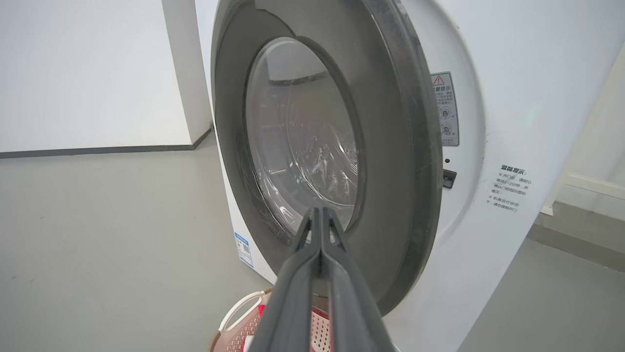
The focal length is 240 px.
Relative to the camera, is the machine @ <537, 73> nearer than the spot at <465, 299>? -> yes
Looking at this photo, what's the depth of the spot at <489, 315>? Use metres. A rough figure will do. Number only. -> 0.63
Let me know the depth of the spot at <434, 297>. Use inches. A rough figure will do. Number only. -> 14
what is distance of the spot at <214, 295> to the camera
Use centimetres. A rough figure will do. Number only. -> 72
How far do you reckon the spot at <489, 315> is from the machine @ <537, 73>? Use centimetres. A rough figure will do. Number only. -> 68
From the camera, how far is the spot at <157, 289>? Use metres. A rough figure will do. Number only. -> 0.74
